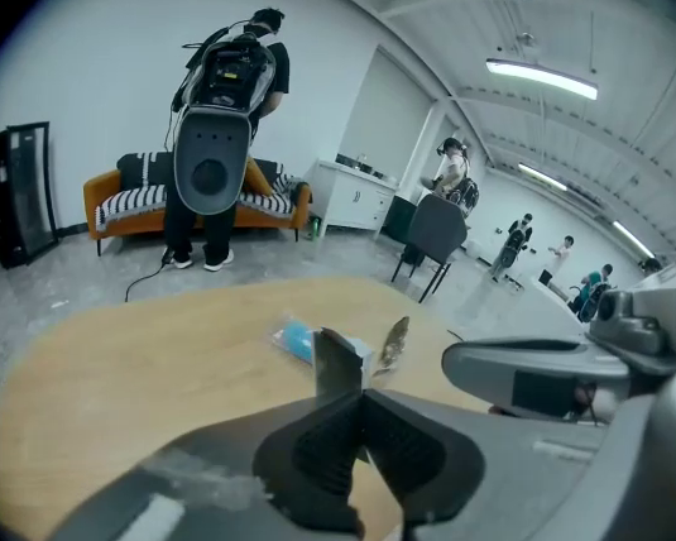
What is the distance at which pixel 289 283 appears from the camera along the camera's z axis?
475 mm

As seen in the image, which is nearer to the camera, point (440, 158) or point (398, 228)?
point (398, 228)

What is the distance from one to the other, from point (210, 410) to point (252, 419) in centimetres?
20.4

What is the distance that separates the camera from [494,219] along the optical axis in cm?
416.6

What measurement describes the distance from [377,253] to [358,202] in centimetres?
63.4

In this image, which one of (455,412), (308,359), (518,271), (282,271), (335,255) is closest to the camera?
(455,412)

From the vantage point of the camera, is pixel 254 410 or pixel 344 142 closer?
pixel 254 410

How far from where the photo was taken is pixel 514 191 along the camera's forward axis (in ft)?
12.033

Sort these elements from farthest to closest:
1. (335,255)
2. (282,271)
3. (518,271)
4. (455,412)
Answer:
(518,271) → (335,255) → (282,271) → (455,412)

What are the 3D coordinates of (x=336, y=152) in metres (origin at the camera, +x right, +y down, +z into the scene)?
(-0.037, -1.448, 2.188)

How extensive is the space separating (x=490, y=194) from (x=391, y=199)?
4013mm

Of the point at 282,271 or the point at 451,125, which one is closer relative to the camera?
the point at 282,271

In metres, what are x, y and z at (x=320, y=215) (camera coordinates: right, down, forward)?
(-0.202, -0.621, 2.145)

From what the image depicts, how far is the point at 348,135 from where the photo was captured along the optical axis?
2.229 m

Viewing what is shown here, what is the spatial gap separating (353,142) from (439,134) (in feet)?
6.453

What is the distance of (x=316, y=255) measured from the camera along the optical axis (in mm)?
1715

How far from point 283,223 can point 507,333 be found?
8.055 ft

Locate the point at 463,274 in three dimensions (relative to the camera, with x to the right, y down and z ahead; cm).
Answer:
(198.3, 3.1, 267.2)

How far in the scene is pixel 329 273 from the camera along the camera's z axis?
1496 mm

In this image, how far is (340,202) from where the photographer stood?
6.776 feet

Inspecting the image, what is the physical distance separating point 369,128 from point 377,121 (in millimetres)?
156

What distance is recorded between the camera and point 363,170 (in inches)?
105.42

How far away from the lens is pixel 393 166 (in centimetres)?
291.9
